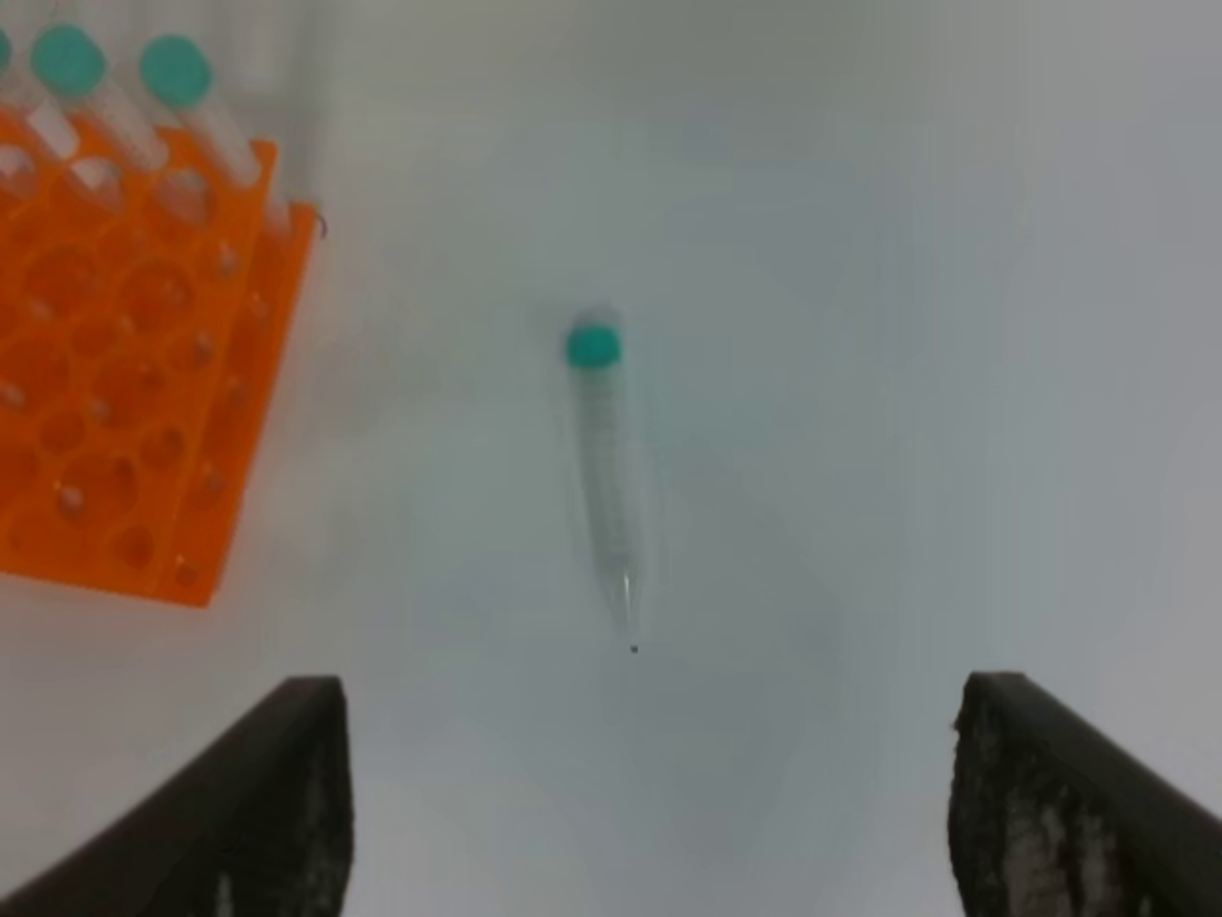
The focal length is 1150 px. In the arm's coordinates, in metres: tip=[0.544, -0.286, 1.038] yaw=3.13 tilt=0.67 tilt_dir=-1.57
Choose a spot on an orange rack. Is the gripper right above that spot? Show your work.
Orange rack: at (146, 319)
Where the gripper would land: (627, 789)
Error right in the picture ≈ -0.177 m
Error up in the picture ≈ 0.167 m
Picture right, in the arm's axes = (cos(yaw), sin(yaw)) = (cos(3.13), sin(3.13)) = (-1.000, 0.012)
Picture up, in the arm's axes = (-sin(yaw), cos(yaw)) = (-0.012, -1.000)
Move = error right × picture right + error up × picture up = -0.177 × (-1.000, 0.012) + 0.167 × (-0.012, -1.000) = (0.175, -0.169) m
Target = tip + move = (0.544, -0.286) + (0.175, -0.169) = (0.719, -0.455) m
Length of the move = √(0.175² + (-0.169)²) = 0.243 m
Lined up (within 0.02 m)? 0.243 ≥ 0.02, so no
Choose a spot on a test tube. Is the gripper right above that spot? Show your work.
Test tube: at (176, 71)
Where the gripper would land: (627, 789)
Error right in the picture ≈ -0.146 m
Error up in the picture ≈ 0.224 m
Picture right, in the arm's axes = (cos(yaw), sin(yaw)) = (cos(3.13), sin(3.13)) = (-1.000, 0.012)
Picture up, in the arm's axes = (-sin(yaw), cos(yaw)) = (-0.012, -1.000)
Move = error right × picture right + error up × picture up = -0.146 × (-1.000, 0.012) + 0.224 × (-0.012, -1.000) = (0.143, -0.226) m
Target = tip + move = (0.544, -0.286) + (0.143, -0.226) = (0.687, -0.512) m
Length of the move = √(0.143² + (-0.226)²) = 0.267 m
Lined up (within 0.02 m)? 0.267 ≥ 0.02, so no
